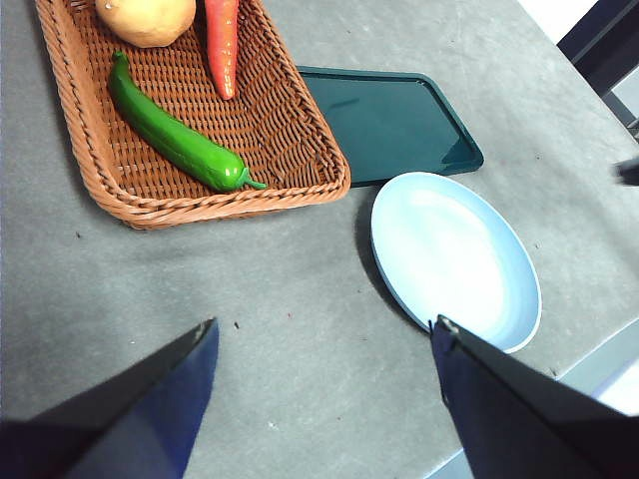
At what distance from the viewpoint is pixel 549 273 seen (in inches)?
20.97

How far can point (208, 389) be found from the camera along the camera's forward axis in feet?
0.39

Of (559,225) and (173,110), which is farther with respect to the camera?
(559,225)

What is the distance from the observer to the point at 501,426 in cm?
9.2

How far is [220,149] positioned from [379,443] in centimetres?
24.8

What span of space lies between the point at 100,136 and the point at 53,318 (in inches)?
4.80

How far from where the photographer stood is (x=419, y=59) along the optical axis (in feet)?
2.20

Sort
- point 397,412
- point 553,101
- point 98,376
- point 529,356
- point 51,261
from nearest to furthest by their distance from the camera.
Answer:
point 98,376, point 51,261, point 397,412, point 529,356, point 553,101

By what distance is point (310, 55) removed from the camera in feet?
1.80

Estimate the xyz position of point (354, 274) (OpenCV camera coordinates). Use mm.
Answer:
(25, 31, 401)

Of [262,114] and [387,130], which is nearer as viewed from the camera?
[262,114]

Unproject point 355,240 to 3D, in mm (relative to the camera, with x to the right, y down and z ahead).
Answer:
(27, 1, 423)

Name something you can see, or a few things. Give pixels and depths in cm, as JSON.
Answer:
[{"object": "grey table", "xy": [290, 299], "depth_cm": 35.8}, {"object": "glossy green pepper", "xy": [180, 140], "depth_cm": 33.9}]

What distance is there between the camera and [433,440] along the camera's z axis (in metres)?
0.35

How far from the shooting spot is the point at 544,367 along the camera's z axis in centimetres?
44.7

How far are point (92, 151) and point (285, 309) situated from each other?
0.562 ft

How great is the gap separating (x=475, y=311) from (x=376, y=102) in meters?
0.28

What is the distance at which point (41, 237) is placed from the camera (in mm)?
299
